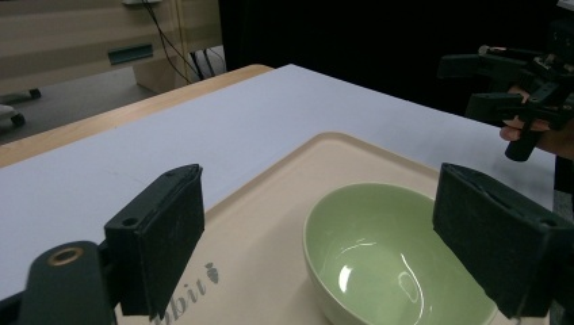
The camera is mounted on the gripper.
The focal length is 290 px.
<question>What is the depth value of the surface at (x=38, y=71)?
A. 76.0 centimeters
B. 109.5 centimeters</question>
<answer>B. 109.5 centimeters</answer>
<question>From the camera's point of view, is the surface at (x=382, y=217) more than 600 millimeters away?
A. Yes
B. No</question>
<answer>B. No</answer>
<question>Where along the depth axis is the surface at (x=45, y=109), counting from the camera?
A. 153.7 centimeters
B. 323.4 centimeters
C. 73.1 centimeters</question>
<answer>A. 153.7 centimeters</answer>
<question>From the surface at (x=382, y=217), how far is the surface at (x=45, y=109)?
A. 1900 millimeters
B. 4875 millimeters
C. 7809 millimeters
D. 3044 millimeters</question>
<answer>A. 1900 millimeters</answer>
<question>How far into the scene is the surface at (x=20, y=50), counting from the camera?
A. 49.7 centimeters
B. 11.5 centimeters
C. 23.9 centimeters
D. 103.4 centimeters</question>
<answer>D. 103.4 centimeters</answer>
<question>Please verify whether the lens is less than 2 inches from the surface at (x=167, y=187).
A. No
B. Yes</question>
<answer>A. No</answer>
